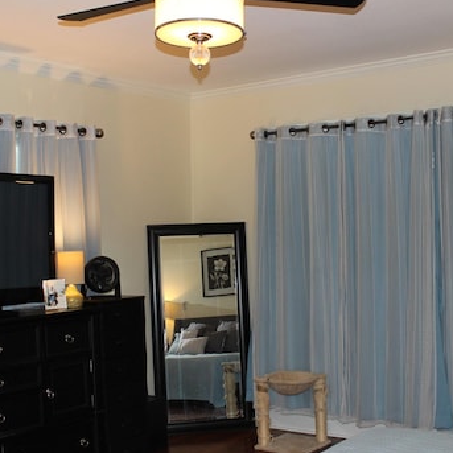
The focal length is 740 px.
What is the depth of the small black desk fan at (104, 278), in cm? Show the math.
Endpoints: (102, 255), (102, 295)
Actual size ≈ 26.0 cm
Size in pixels = 295 − 255 = 40 px
Depth = focal length × actual size / size in pixels = 740 × 26.0 / 40 = 481.0 cm
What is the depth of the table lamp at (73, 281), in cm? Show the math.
Endpoints: (70, 250), (70, 307)
Actual size ≈ 35.4 cm
Size in pixels = 307 − 250 = 57 px
Depth = focal length × actual size / size in pixels = 740 × 35.4 / 57 = 459.6 cm
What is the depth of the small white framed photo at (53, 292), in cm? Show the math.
Endpoints: (54, 278), (54, 309)
Actual size ≈ 18.3 cm
Size in pixels = 309 − 278 = 31 px
Depth = focal length × actual size / size in pixels = 740 × 18.3 / 31 = 436.8 cm
